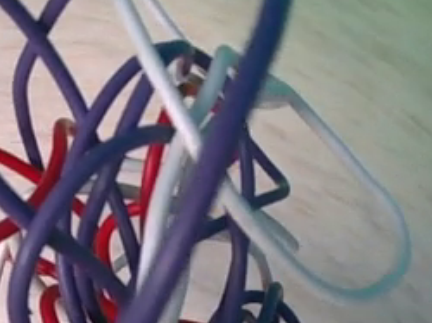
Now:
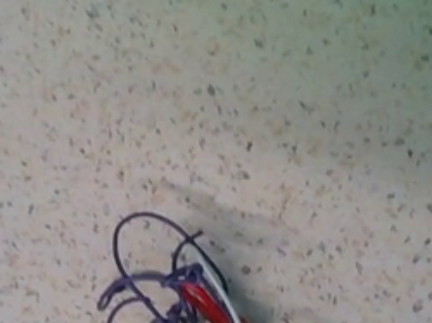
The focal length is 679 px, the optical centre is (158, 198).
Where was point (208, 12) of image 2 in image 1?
out of view
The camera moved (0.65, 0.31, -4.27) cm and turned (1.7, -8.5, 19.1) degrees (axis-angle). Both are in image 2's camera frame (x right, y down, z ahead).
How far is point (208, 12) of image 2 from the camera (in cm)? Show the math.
Same point in image 1: out of view, so can't triangulate
Depth ≈ 28.1 cm
